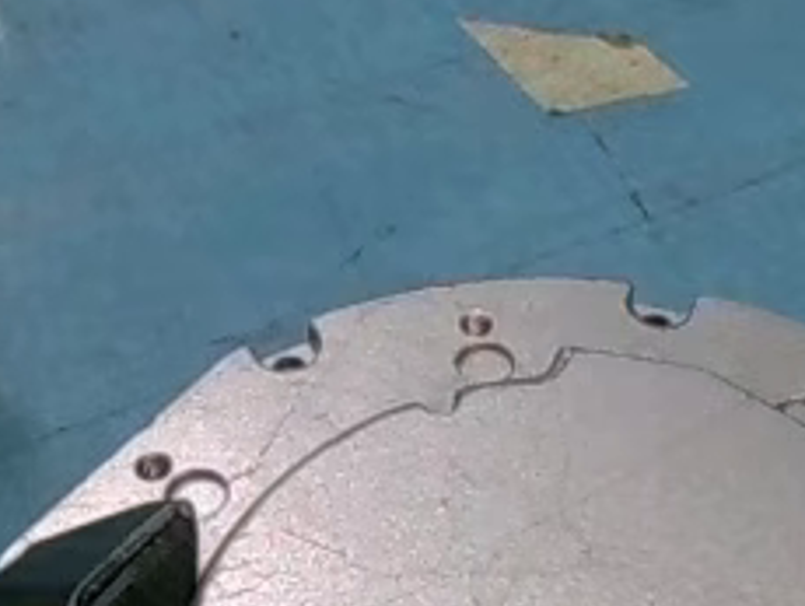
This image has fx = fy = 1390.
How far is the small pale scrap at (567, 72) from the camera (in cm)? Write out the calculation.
Actual size ≈ 2.8 cm
Edge pixels: (501, 65), (685, 85)
Apparent size = √((685 − 501)² + (85 − 65)²) = 185 px
Depth = focal length × actual size ÷ apparent size = 1390 × 2.8 ÷ 185 = 21.0 cm
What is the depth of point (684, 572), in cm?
9.8
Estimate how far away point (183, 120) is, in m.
0.198
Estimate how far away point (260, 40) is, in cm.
21.2
